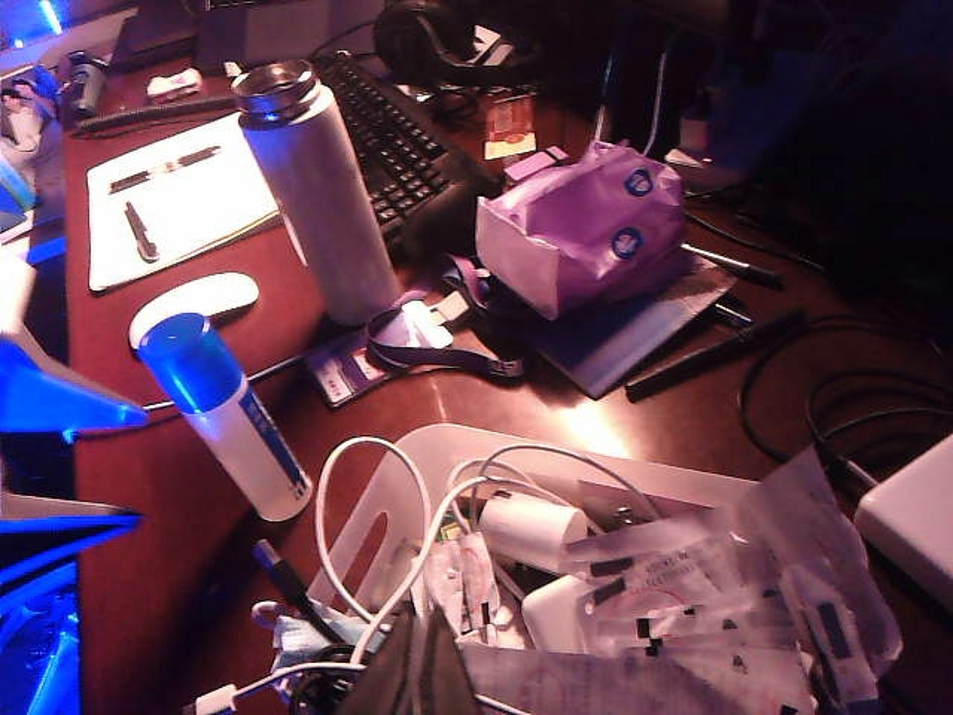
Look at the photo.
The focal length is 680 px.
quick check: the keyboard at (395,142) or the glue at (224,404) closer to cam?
That would be the glue.

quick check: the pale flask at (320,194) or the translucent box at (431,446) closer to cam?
That would be the translucent box.

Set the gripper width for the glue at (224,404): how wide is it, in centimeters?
Just about 3.8 centimeters.

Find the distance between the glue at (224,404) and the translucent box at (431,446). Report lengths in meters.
It's about 0.114 meters.

